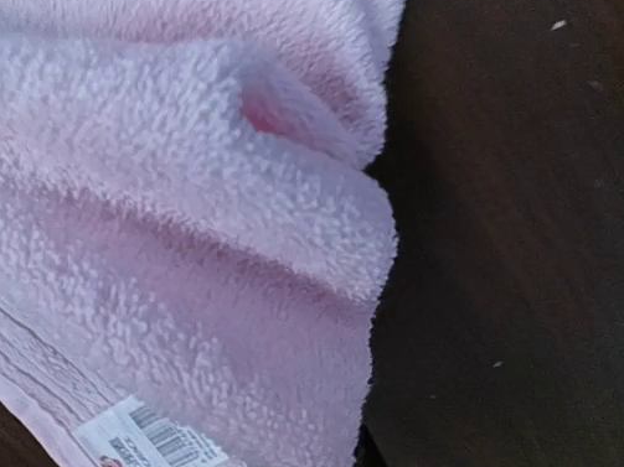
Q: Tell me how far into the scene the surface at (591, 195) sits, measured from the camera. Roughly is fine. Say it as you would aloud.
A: Eleven centimetres.
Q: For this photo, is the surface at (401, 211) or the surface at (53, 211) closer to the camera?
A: The surface at (53, 211).
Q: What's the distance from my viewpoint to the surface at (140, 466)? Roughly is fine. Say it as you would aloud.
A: Twelve centimetres.
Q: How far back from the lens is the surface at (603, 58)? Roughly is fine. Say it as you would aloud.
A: Ten centimetres.
